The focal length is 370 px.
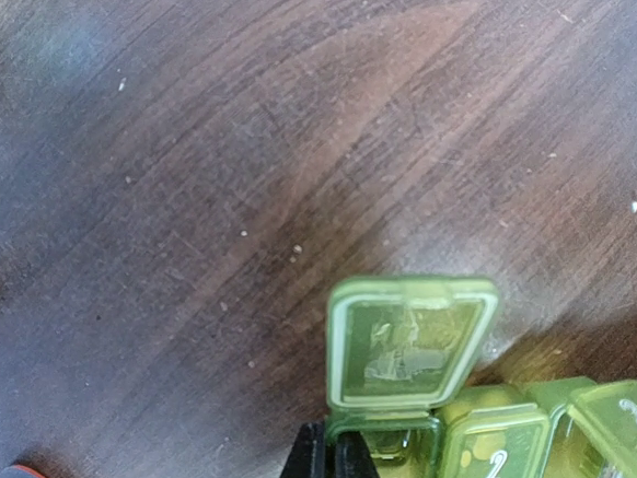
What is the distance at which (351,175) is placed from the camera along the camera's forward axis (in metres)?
0.09

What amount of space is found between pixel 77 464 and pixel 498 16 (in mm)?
216

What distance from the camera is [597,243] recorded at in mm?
93

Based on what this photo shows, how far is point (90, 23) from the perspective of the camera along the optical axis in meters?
0.09

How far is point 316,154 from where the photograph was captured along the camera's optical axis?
9.3 centimetres

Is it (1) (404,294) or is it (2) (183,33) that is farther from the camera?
(2) (183,33)

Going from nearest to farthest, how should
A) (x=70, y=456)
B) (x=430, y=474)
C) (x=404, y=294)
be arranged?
1. (x=404, y=294)
2. (x=430, y=474)
3. (x=70, y=456)

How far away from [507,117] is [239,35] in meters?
0.08

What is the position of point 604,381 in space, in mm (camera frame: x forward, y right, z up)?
(97, 102, -50)

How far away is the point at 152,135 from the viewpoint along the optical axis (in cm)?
9.3

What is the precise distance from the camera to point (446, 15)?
8.8 cm

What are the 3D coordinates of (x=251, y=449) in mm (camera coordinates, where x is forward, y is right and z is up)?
(101, -21, -66)

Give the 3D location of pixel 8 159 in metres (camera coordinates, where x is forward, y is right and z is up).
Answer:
(0.095, -0.107, 0.028)

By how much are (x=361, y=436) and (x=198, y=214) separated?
71 millimetres

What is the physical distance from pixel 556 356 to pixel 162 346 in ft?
0.40

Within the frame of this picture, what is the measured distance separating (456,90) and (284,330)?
0.265ft

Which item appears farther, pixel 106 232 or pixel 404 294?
pixel 106 232

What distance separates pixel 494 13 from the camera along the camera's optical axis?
87 mm

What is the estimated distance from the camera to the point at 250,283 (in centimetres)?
9.6

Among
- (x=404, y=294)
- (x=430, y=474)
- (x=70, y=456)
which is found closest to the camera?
(x=404, y=294)

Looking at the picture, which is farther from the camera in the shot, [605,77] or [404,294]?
[605,77]

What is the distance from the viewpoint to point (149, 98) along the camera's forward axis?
0.09 m

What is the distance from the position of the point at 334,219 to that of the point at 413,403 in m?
0.05
